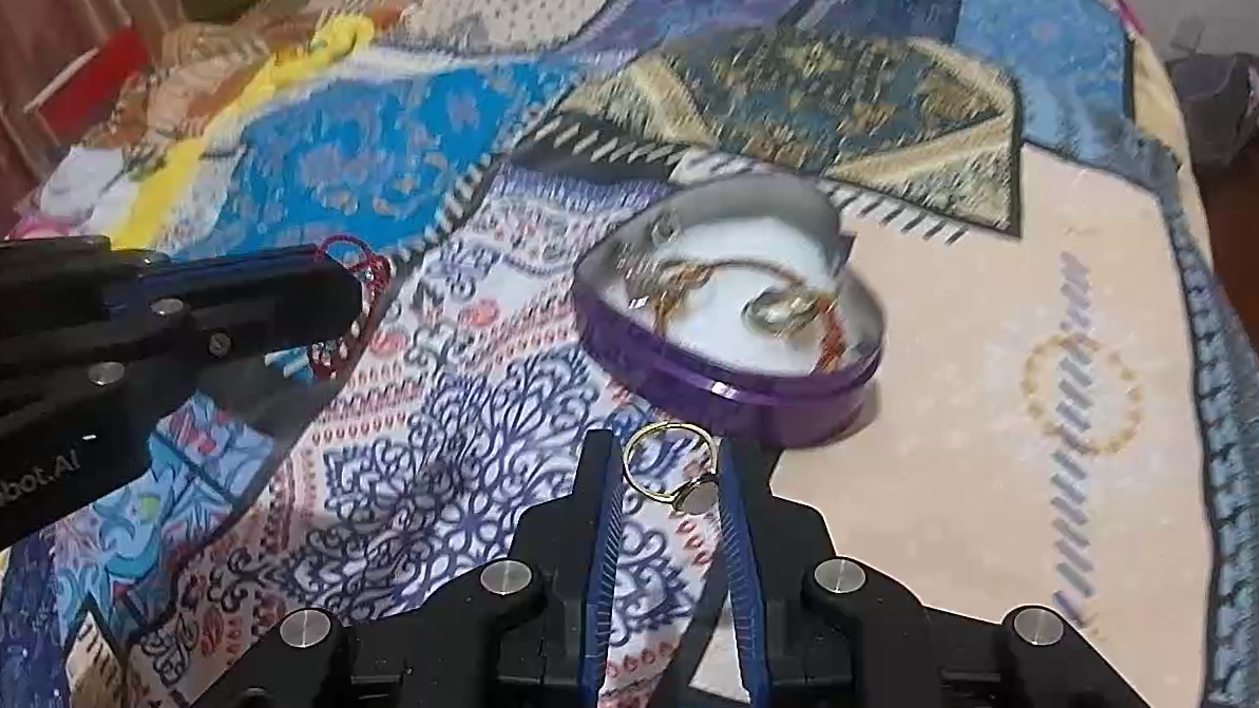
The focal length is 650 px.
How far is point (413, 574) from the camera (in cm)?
17.2
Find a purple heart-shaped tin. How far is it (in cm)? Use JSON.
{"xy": [733, 382], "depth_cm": 18.3}
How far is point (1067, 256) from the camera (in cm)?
24.9
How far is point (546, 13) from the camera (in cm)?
57.6
